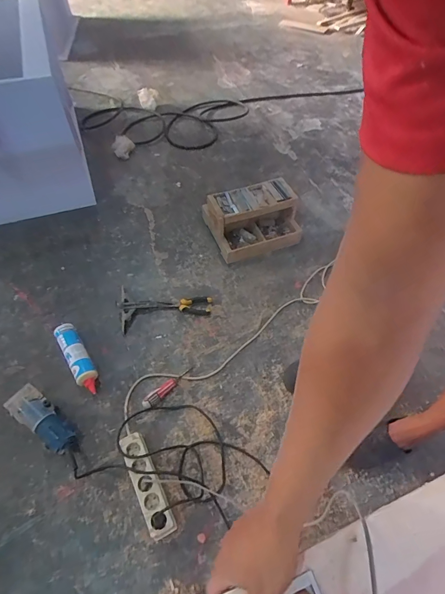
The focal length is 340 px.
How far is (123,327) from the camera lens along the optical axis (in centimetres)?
120.8

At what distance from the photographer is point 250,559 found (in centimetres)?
34.7

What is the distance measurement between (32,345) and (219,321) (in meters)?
0.660

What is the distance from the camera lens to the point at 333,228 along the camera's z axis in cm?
152.2

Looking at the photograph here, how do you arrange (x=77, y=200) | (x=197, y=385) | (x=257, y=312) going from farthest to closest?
(x=77, y=200), (x=257, y=312), (x=197, y=385)

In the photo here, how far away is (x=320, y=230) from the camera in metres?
1.537

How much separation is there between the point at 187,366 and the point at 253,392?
0.232 m

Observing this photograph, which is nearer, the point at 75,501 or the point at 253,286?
the point at 75,501

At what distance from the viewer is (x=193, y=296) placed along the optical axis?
129.7 cm

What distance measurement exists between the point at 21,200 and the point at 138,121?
0.887 meters

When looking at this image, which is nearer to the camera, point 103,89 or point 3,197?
point 3,197

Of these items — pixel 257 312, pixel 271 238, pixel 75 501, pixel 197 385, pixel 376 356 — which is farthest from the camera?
pixel 271 238

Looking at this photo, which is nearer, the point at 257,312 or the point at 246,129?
the point at 257,312

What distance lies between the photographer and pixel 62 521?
34.65 inches

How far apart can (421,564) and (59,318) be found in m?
1.202

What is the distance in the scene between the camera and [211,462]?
3.148 ft

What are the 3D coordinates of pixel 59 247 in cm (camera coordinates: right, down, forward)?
(-69.9, -21.0, 146.2)

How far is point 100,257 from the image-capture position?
4.699 feet

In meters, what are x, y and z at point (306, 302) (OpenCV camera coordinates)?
(0.319, 0.020, 1.297)

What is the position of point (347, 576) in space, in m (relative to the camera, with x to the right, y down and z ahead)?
(0.137, 0.305, 0.373)

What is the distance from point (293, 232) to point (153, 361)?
0.791m

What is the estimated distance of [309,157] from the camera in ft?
6.309

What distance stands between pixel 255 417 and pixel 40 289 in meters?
0.940
